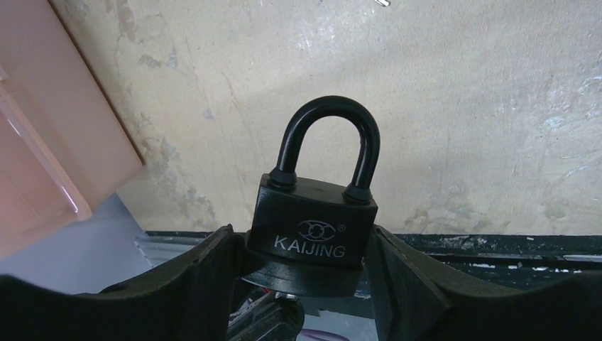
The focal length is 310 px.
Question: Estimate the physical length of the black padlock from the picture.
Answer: It's 86 millimeters long.

